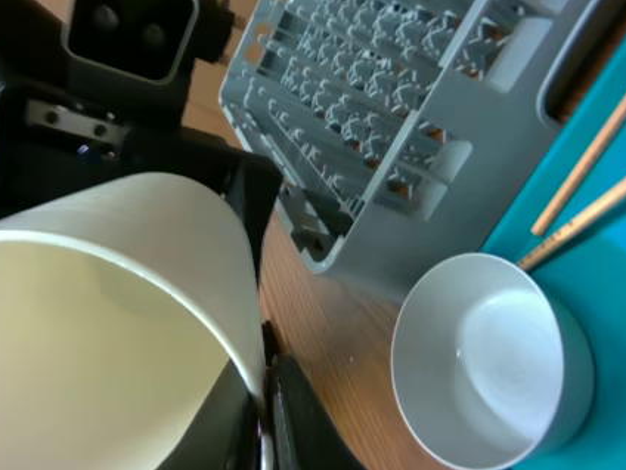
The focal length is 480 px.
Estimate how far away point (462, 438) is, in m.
0.289
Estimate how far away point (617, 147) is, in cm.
27.9
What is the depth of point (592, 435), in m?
0.243
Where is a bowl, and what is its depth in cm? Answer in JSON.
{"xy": [490, 352], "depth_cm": 30.8}
